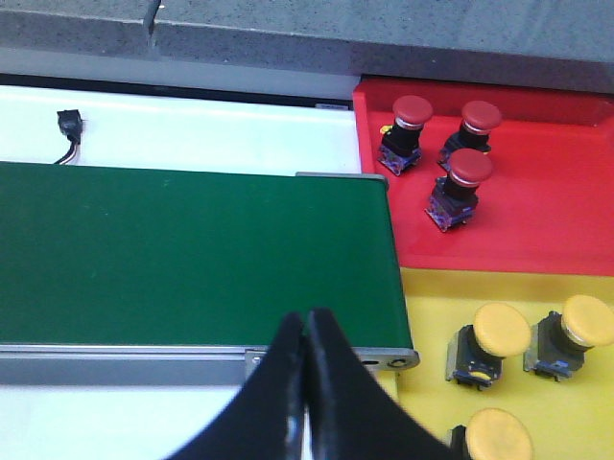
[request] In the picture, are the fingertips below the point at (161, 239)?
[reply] yes
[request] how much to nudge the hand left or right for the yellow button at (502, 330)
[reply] right by 4.9 inches
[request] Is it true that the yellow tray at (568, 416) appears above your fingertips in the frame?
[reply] no
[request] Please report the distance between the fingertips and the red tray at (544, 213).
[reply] 17.2 inches
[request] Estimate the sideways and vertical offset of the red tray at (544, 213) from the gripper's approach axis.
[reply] right by 9.3 inches, then down by 3.6 inches
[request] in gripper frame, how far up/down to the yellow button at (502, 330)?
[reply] down by 4.2 inches
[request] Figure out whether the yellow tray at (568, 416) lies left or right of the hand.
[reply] right
